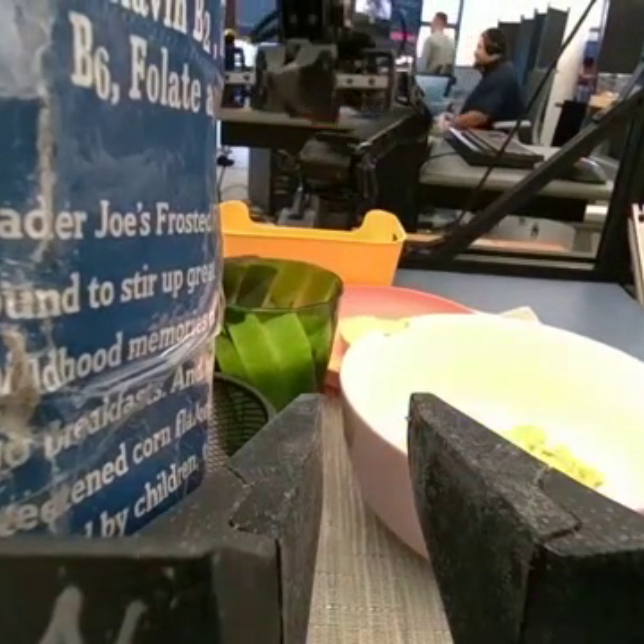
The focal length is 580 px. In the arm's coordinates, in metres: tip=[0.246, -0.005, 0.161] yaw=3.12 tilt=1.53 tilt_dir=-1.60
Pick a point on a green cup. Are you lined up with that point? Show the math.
Green cup: at (281, 292)
Spot straight below the gripper: below the picture
Error right in the picture ≈ -0.029 m
Error up in the picture ≈ 0.277 m
Picture right, in the arm's axes = (cos(yaw), sin(yaw)) = (cos(3.12), sin(3.12)) = (-1.000, 0.022)
Picture up, in the arm's axes = (-sin(yaw), cos(yaw)) = (-0.022, -1.000)
Move = error right × picture right + error up × picture up = -0.029 × (-1.000, 0.022) + 0.277 × (-0.022, -1.000) = (0.023, -0.278) m
Goal = tip + move = (0.246, -0.005) + (0.023, -0.278) = (0.269, -0.283) m
Distance to move = √(0.023² + (-0.278)²) = 0.279 m
Lined up (within 0.02 m)? 0.279 ≥ 0.02, so no
